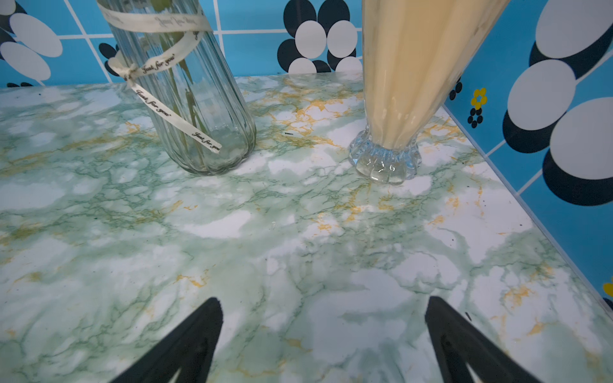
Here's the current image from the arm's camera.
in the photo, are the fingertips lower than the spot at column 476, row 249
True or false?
True.
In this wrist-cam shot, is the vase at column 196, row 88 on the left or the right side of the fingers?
Left, as far as I can tell.
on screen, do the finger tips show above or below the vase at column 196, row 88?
The finger tips appear below the vase at column 196, row 88 in the shot.
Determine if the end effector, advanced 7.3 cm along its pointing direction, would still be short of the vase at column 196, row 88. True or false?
true
